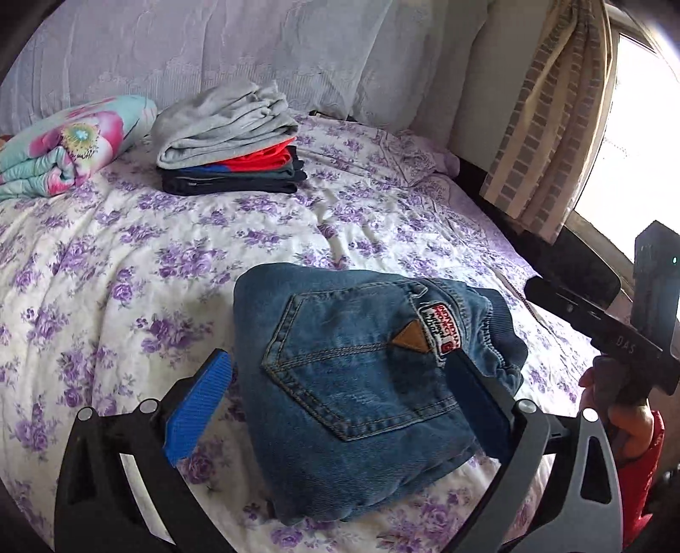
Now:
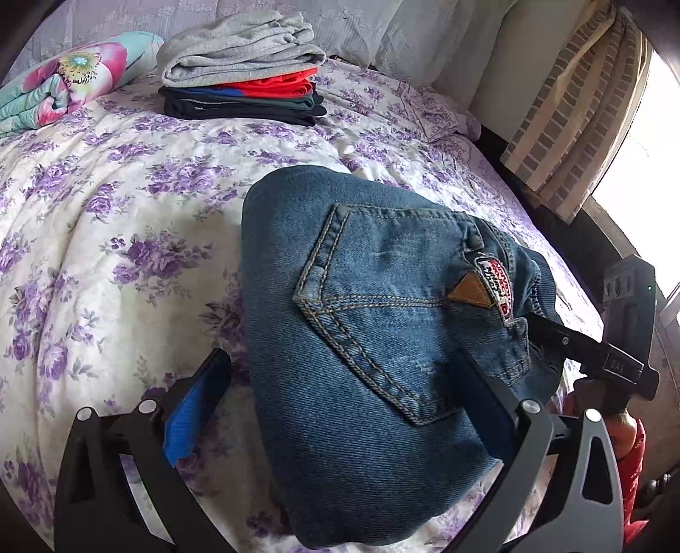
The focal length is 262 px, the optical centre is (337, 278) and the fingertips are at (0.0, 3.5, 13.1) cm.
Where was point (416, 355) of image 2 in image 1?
[352, 390]
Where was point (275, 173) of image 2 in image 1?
[253, 272]
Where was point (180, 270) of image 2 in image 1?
[191, 343]
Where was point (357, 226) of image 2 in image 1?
[308, 309]
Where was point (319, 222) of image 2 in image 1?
[281, 310]
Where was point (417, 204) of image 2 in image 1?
[361, 281]
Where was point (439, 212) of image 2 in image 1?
[379, 282]
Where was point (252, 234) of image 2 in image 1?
[238, 321]
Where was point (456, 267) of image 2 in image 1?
[403, 314]
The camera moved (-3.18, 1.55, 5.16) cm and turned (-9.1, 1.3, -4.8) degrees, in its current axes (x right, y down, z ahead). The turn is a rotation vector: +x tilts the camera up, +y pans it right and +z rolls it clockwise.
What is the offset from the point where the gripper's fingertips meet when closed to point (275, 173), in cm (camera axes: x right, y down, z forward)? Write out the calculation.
Match in image 1: (253, 272)
Lens distortion: too large to triangulate
Estimated depth ≈ 13.2 cm
Right of the camera ≈ -3.4 cm
Down from the camera ≈ -5.7 cm
From the fingertips = (right, down, depth) - fingertips = (-3.4, -5.7, 13.2) - (0.0, 3.5, 13.1) = (-3.4, -9.2, 0.1) cm
Would closing now pinch that exact spot? no
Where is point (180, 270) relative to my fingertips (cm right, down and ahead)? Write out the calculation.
Match in image 1: (191, 343)
Lens distortion: too large to triangulate
Estimated depth ≈ 13.0 cm
Right of the camera ≈ -9.0 cm
Down from the camera ≈ -0.5 cm
From the fingertips = (right, down, depth) - fingertips = (-9.0, -0.5, 13.0) - (0.0, 3.5, 13.1) = (-9.0, -4.0, -0.1) cm
Would closing now pinch that exact spot? no
